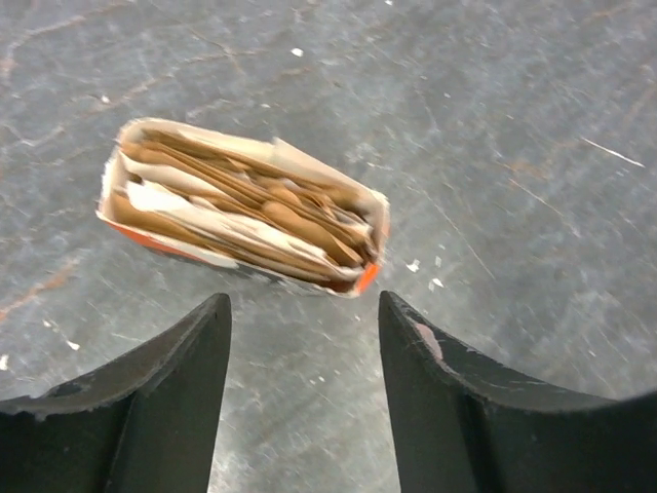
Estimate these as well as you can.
[request] What distance separates the spot at pixel (x=25, y=325) from the camera?
[reply] 30.5 cm
[request] Which is nearer to us in this shot, the spot at pixel (x=440, y=144) or the spot at pixel (x=166, y=356)?
[reply] The spot at pixel (x=166, y=356)
[request] Distance of the spot at pixel (x=460, y=466) relative to the spot at pixel (x=634, y=79)?
[reply] 50.4 cm
[request] distance camera the spot at pixel (x=634, y=79)
[reply] 44.3 cm
[request] Determine the additional camera distance of the spot at pixel (x=362, y=25) over the spot at pixel (x=460, y=466).
[reply] 31.4 cm
[request] Let me know the depth of the spot at pixel (x=180, y=418).
[reply] 8.8 cm
